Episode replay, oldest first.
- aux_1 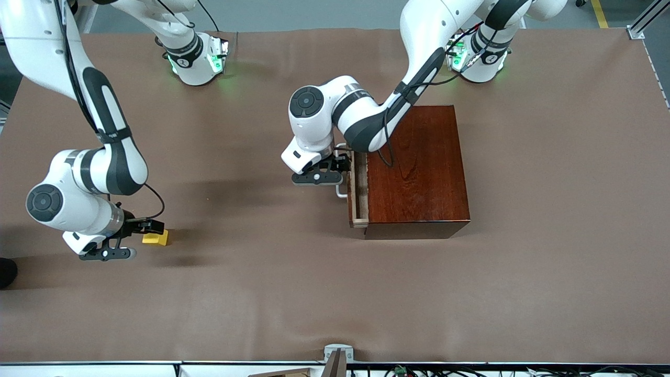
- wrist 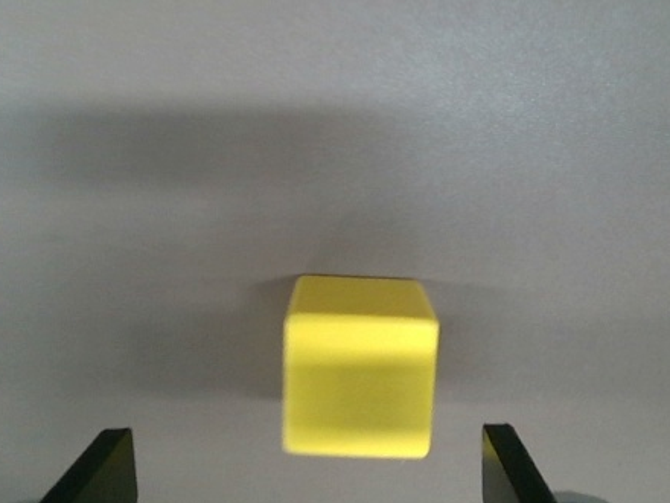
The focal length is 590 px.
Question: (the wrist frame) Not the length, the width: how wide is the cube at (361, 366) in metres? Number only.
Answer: 0.050

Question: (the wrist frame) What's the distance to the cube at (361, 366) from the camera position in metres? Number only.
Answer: 0.192

